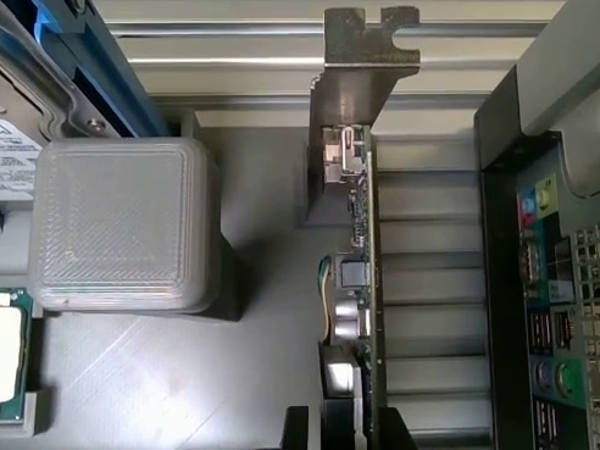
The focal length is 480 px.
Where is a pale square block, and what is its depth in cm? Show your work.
Pixel: (120, 226)
Opposite edges: (31, 224), (220, 224)
Size in pixels = 220 − 31 = 189 px
True size ≈ 3.0 cm
Distance from the camera = focal length × true size / size in pixels = 480 × 3.0 / 189 = 7.6 cm
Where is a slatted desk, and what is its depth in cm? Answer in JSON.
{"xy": [429, 311], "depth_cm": 21.9}
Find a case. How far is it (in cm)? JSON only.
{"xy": [528, 285], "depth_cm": 19.8}
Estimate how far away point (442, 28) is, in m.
0.25
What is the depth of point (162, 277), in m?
0.07
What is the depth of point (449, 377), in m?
0.21
